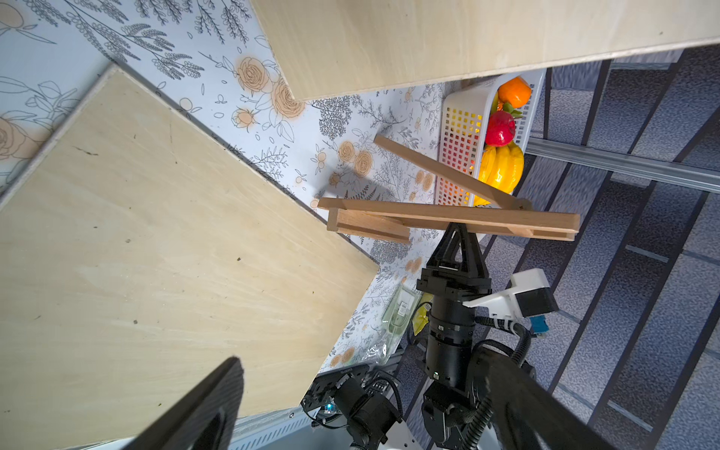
TCP lateral offset to the plywood board located at <168, 266> ... 18.7 centimetres to the left
the plywood board located at <168, 266> z-depth ... 24.2 centimetres
